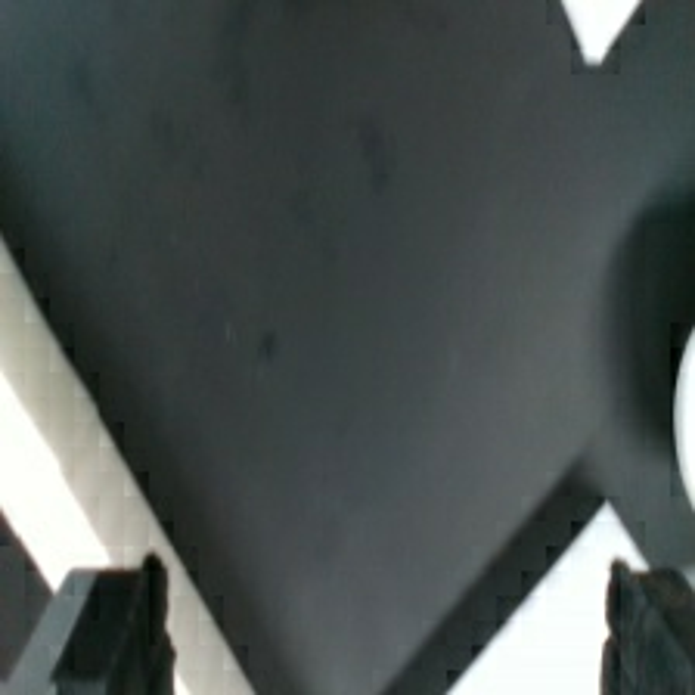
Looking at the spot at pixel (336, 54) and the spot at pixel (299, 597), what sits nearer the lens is the spot at pixel (336, 54).
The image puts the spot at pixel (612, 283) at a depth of 20 centimetres.
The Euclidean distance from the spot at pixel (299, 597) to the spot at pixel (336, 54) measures 13 centimetres.
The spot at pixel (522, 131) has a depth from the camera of 19 centimetres.
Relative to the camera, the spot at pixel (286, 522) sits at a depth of 21 centimetres.
